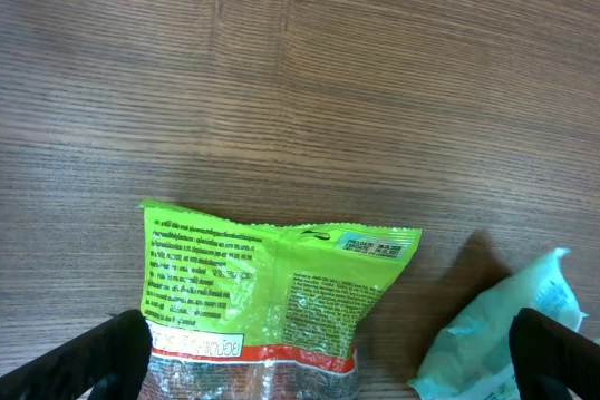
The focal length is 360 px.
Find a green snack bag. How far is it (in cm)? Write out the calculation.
Position in the image: (262, 291)
Opposite edges: (142, 300), (373, 305)
Size in the image = √((373 - 142)² + (305 - 300)²) = 231 px
Physical size ≈ 11.8 cm
Depth = focal length × physical size / size in the image = 360 × 11.8 / 231 = 18.4 cm
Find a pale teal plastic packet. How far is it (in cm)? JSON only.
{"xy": [466, 372], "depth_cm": 21.3}
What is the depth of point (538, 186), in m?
0.256
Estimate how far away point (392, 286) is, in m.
0.232
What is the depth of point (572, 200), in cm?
26.5
